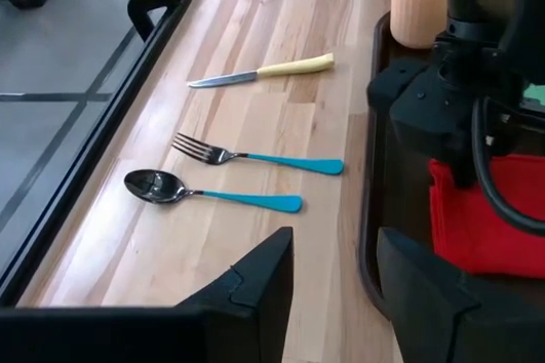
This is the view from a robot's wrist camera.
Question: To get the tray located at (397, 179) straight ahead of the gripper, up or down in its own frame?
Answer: down

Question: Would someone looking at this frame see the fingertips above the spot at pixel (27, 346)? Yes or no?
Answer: yes

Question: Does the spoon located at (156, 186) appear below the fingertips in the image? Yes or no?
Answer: no

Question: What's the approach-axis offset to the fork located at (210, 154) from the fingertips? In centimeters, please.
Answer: 29.0

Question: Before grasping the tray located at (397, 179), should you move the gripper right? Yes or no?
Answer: yes

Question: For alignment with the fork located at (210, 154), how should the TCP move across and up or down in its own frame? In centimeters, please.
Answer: left: 13.0, down: 4.2

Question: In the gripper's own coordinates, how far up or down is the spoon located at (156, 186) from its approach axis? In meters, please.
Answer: down: 0.067

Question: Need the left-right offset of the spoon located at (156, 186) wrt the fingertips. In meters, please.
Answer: left: 0.180

